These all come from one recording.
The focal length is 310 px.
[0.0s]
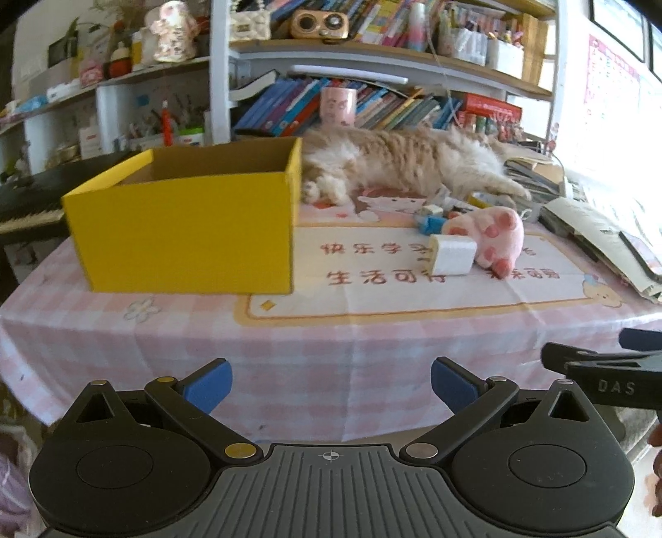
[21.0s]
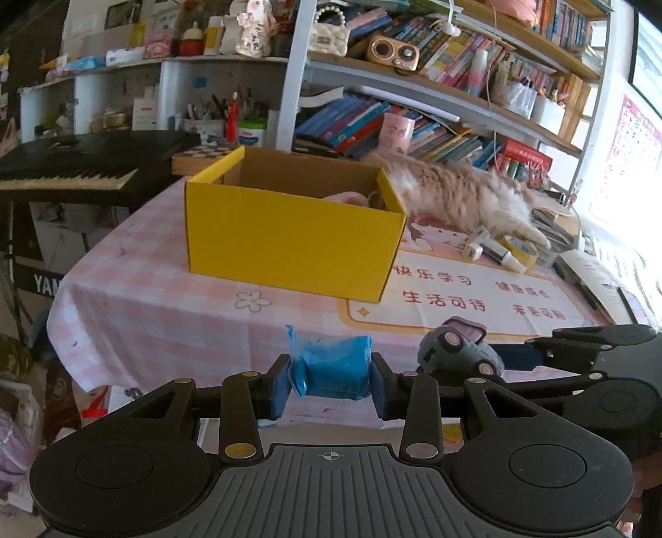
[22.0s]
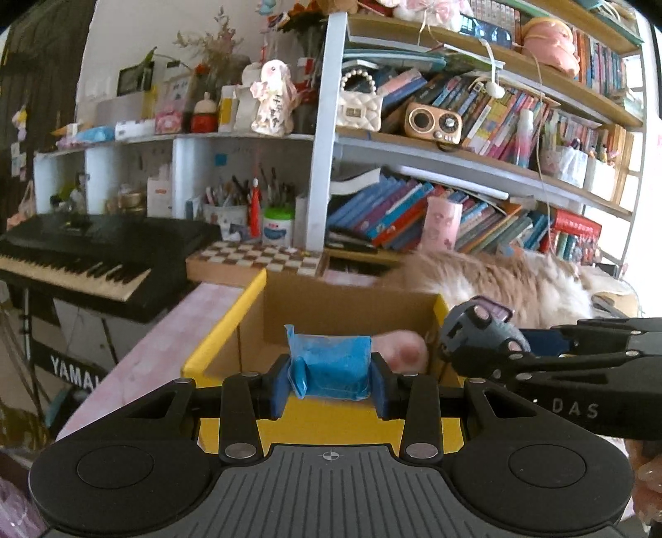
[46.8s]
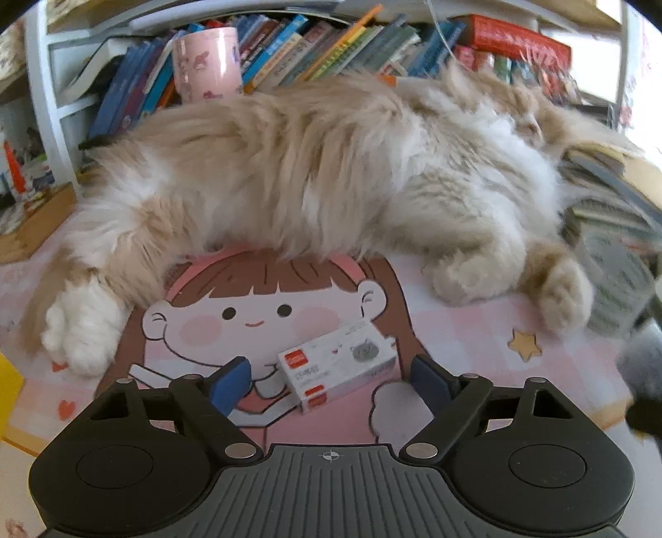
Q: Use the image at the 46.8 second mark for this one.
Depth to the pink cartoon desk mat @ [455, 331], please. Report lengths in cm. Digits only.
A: 17.6
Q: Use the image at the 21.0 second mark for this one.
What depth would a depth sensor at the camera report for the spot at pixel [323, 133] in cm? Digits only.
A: 80.0
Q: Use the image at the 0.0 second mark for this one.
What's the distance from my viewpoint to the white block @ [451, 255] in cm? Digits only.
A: 31.6
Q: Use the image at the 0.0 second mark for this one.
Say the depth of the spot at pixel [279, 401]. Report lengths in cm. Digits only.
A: 28.8
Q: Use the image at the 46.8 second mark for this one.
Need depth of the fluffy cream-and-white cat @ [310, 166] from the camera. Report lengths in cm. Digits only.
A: 19.5
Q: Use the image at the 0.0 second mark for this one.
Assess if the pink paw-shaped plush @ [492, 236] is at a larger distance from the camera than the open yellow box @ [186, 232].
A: yes
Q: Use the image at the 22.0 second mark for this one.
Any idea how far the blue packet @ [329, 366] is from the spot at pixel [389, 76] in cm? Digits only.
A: 69.3
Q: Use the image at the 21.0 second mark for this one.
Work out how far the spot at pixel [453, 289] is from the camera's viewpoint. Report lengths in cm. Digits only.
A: 43.4
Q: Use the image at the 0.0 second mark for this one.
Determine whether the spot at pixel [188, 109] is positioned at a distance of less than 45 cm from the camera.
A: no
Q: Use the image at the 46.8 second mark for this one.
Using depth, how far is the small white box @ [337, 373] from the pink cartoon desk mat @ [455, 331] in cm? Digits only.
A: 8.0
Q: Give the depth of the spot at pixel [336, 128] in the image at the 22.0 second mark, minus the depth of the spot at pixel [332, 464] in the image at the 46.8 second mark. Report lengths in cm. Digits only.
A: 55.5
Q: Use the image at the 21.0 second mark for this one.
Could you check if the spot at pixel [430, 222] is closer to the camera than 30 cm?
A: no
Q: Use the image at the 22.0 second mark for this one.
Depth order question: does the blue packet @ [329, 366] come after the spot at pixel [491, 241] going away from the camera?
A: no
